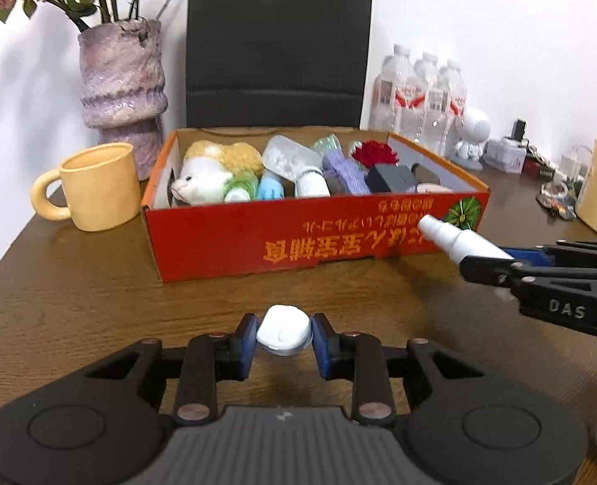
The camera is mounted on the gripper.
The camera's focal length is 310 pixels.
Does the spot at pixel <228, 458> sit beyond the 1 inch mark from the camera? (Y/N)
Y
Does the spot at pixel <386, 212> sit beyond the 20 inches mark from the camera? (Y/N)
N
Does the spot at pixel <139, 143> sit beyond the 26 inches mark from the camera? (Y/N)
N
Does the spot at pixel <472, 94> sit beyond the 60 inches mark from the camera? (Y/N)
N
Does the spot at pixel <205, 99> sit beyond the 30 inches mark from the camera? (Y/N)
N
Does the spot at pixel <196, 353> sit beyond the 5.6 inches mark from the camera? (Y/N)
N
